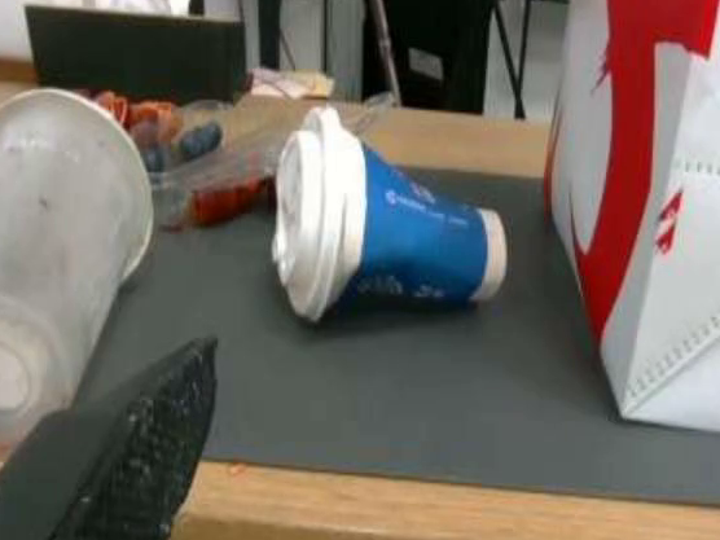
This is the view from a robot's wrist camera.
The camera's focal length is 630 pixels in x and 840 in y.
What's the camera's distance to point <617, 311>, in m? 0.315 meters.
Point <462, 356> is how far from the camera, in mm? 357 millimeters.
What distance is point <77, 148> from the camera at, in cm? 34.7 centimeters.
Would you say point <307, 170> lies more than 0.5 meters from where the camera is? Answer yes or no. No.
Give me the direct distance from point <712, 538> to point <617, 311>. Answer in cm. 9.9 centimeters.
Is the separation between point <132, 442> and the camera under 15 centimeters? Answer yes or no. Yes.
